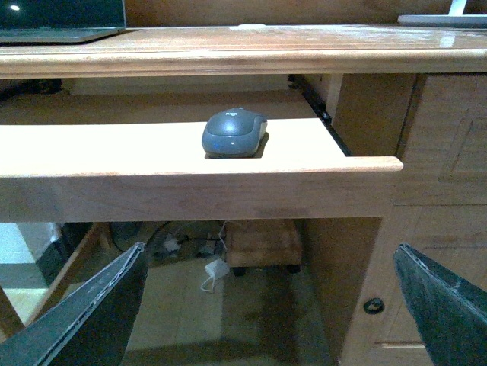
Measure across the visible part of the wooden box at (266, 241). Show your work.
Actual span: about 27.1 cm
Endpoints: (225, 244), (301, 240)
Span in pixels = sqrt((301 - 225)^2 + (244 - 240)^2) = 76 px
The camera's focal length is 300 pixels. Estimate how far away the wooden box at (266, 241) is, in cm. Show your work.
Depth = focal length * actual span / span in pixels = 300 * 27.1 / 76 = 107.0 cm
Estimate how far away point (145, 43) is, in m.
0.440
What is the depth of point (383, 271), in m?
0.559
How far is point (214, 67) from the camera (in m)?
0.364
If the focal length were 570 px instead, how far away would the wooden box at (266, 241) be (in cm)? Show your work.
Depth = focal length * actual span / span in pixels = 570 * 27.1 / 76 = 203.2 cm
